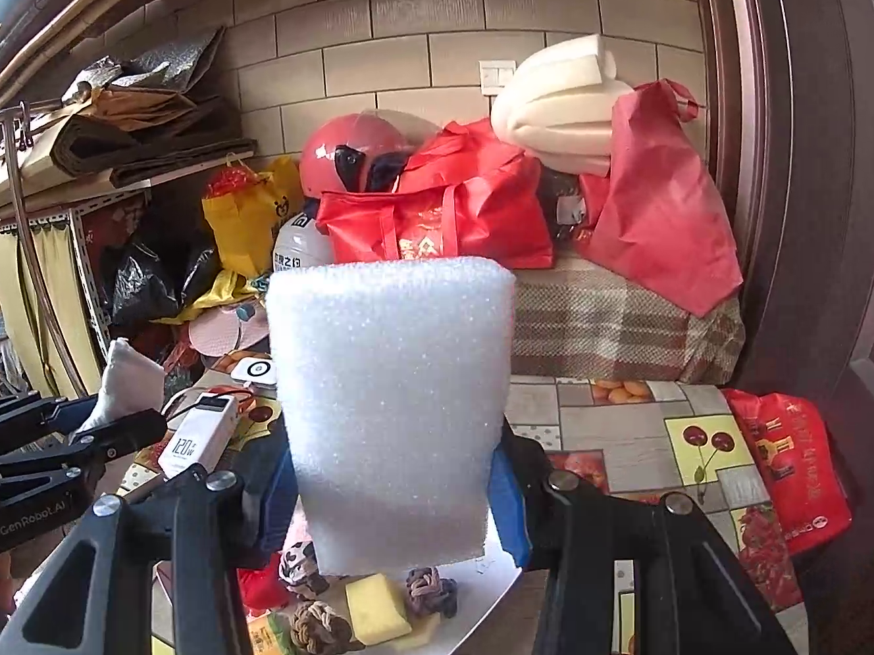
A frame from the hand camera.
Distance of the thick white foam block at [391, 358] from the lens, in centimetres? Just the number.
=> 7.8
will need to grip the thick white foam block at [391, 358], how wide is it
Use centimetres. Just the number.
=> 4.7
